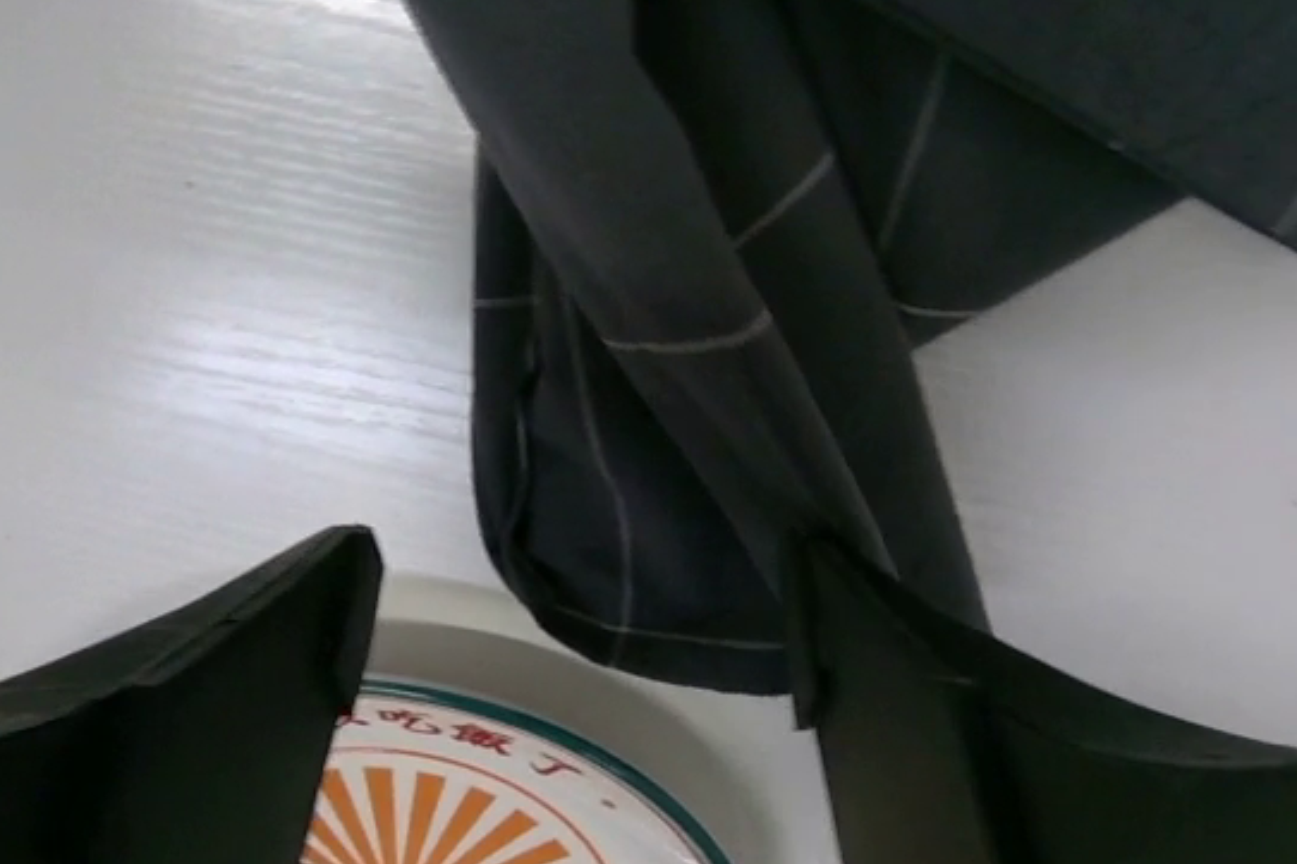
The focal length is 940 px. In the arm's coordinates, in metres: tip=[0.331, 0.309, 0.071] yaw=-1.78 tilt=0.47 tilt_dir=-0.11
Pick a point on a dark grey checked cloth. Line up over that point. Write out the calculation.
Dark grey checked cloth: pixel (800, 113)
Where the gripper would land: (590, 472)
Offset right in the picture ≈ 0.033 m
Offset up in the picture ≈ 0.064 m
Picture right, in the arm's axes = (cos(yaw), sin(yaw)) = (cos(-1.78), sin(-1.78)) = (-0.208, -0.978)
Picture up, in the arm's axes = (-sin(yaw), cos(yaw)) = (0.978, -0.208)
Move = offset right × picture right + offset up × picture up = 0.033 × (-0.208, -0.978) + 0.064 × (0.978, -0.208) = (0.056, -0.046) m
Goal = tip + move = (0.331, 0.309) + (0.056, -0.046) = (0.387, 0.263) m
Distance to move = √(0.056² + (-0.046)²) = 0.072 m
Lined up before moving (within 0.02 m)? 0.072 ≥ 0.02, so no
